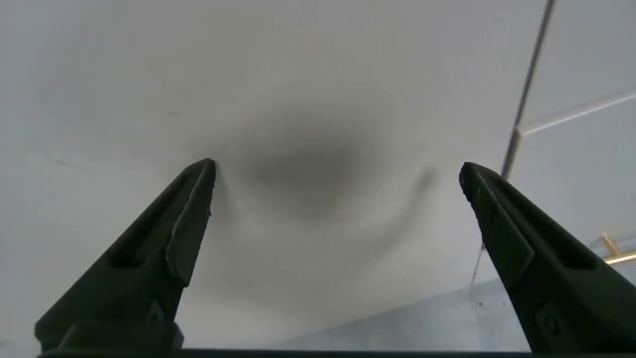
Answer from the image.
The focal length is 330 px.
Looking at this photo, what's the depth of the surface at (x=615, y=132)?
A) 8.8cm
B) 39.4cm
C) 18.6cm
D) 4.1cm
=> C)
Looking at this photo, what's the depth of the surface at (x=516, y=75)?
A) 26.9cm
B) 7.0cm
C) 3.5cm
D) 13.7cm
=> D)
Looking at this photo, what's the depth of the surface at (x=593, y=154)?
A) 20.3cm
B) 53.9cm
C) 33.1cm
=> A)
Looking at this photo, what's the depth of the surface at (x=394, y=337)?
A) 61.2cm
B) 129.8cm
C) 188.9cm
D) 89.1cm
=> A)
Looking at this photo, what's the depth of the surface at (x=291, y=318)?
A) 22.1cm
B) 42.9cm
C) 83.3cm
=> B)
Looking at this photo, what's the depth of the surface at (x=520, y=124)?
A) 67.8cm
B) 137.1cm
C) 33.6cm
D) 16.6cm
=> D)
